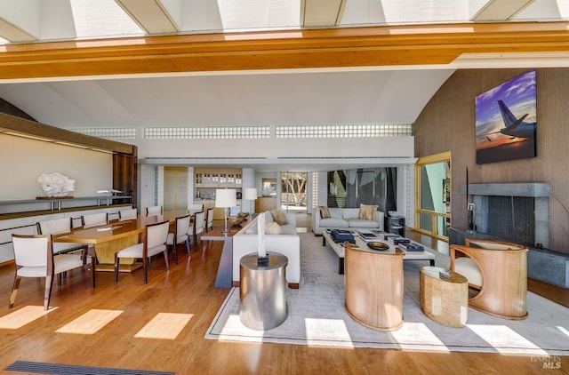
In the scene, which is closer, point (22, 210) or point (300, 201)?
point (22, 210)

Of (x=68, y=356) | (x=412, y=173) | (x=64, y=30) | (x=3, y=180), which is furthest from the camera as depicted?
(x=412, y=173)

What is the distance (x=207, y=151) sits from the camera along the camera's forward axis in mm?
6750

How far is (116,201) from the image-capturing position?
20.8 ft

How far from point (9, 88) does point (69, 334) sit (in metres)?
7.99

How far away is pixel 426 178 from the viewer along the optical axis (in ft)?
20.7

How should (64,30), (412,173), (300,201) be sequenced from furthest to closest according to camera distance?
(300,201) → (412,173) → (64,30)

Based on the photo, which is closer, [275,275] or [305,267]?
[275,275]

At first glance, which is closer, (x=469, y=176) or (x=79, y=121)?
(x=469, y=176)

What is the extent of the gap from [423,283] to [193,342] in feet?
7.41

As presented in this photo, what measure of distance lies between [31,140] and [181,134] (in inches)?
130

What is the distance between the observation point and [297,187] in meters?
9.80

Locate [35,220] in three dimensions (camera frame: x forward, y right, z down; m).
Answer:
(4.09, -4.74, 0.63)

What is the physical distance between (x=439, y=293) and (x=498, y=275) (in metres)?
0.69

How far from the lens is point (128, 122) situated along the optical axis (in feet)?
22.4

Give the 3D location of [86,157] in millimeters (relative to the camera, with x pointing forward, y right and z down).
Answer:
(5559, -5118, -771)

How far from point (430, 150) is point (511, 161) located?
6.96 feet

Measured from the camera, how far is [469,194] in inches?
179

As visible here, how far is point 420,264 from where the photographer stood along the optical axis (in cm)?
366

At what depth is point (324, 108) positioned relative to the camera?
615 cm

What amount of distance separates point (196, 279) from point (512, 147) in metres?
5.65

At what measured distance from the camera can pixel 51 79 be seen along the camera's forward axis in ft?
4.92

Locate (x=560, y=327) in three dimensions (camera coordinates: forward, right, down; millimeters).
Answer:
(2023, 2600, 1319)
